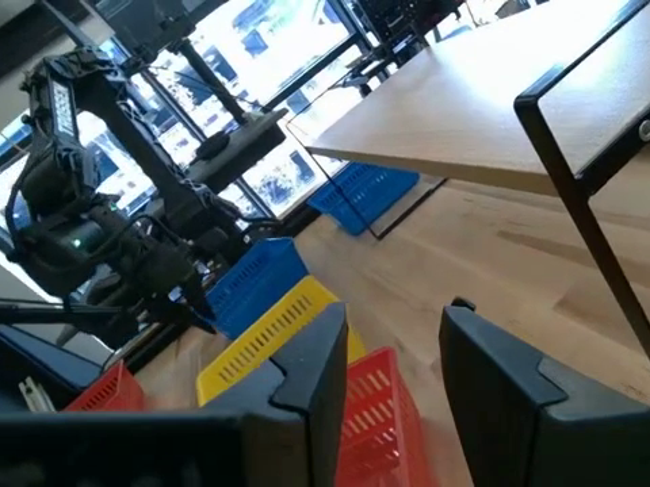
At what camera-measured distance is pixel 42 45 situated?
2840 millimetres

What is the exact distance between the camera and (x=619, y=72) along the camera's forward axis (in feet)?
0.59

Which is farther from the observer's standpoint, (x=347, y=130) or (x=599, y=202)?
(x=347, y=130)

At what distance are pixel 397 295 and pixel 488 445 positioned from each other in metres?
0.36

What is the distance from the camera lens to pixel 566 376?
0.216 feet

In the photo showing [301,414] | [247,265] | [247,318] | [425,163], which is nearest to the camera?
[301,414]

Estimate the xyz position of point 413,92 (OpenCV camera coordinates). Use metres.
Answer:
(0.082, -0.139, 0.400)

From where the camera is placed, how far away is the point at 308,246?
70.8 cm

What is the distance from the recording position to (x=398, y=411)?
0.798 ft

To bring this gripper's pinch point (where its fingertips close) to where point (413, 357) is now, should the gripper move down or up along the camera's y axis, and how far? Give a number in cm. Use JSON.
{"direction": "down", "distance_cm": 7.4}

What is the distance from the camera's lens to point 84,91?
0.67 m

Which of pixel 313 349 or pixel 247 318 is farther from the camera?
pixel 247 318

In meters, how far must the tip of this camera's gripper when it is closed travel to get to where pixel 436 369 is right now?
0.24

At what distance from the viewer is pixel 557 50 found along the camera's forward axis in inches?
9.90

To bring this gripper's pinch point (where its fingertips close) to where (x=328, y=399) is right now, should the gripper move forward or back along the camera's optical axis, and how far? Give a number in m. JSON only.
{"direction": "back", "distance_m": 0.036}

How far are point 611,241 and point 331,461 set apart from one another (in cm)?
31.5

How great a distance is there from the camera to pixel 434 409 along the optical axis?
296 millimetres

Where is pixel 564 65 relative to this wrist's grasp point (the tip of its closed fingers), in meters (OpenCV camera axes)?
(0.062, -0.078, 0.033)

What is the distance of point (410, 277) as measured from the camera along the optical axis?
0.45m

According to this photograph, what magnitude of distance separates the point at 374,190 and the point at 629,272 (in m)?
0.36

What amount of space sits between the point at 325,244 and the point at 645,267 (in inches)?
17.66

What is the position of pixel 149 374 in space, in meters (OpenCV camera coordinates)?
(-0.278, 0.209, 0.716)

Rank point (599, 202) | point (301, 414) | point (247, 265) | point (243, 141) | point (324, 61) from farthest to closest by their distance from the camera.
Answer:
point (324, 61), point (243, 141), point (247, 265), point (599, 202), point (301, 414)

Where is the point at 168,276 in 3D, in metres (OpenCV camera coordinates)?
(-0.180, 0.039, 0.520)

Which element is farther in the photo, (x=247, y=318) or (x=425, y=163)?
(x=247, y=318)

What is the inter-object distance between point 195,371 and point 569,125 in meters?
0.56

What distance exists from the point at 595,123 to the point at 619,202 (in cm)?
21.8
